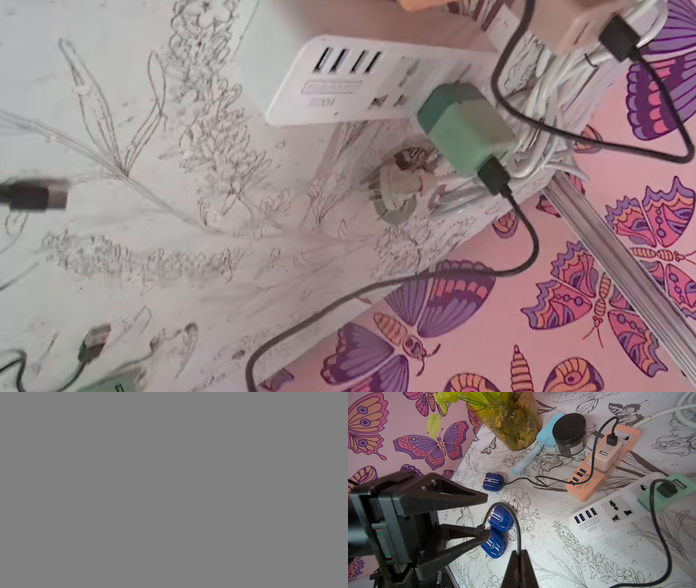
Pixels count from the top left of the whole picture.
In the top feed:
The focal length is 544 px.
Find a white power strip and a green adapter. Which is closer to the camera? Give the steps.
White power strip: at (333, 73), depth ≈ 23.7 cm
Green adapter: at (463, 129), depth ≈ 29.9 cm
Compare the depths: 23.7 < 29.9
Closer to the camera: white power strip
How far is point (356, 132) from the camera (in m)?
0.358
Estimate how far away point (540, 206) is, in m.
0.912
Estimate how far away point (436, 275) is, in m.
0.837
